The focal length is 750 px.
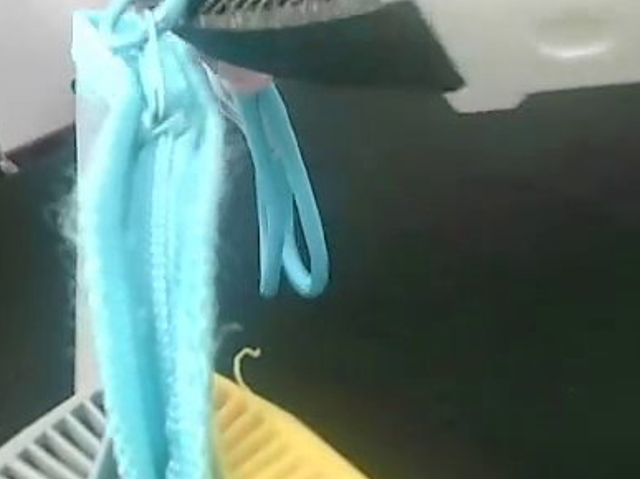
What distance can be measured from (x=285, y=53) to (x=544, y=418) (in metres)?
0.221

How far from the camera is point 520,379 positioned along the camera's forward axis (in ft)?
1.121

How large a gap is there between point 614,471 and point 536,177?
7.44 inches

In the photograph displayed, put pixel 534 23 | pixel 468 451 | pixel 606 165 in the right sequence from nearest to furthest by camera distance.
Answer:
pixel 534 23 < pixel 468 451 < pixel 606 165

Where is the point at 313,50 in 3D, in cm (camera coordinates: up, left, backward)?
(3.9, 0.1, -15.6)

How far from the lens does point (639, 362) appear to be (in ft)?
1.132

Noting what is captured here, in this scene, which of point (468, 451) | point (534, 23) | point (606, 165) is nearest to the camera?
point (534, 23)

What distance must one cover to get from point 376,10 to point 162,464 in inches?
3.43

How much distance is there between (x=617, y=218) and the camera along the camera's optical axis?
41.7cm

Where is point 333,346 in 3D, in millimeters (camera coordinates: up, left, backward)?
(-51, -6, -361)

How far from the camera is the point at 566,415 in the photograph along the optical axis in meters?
0.326

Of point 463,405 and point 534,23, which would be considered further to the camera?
point 463,405

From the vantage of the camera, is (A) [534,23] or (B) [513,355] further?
(B) [513,355]

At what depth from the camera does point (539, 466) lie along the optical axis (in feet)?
1.012

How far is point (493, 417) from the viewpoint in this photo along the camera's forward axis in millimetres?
327

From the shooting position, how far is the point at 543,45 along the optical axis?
0.129 meters

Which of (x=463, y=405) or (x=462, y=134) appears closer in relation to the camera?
(x=463, y=405)

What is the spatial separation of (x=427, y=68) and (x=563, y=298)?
10.16 inches

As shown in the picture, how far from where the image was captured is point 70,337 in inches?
14.90

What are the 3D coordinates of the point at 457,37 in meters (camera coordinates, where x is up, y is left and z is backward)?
(0.035, -0.024, -0.135)

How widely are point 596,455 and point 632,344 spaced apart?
64mm

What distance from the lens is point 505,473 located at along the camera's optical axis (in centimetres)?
30.7

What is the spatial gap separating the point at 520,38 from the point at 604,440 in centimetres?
23.3
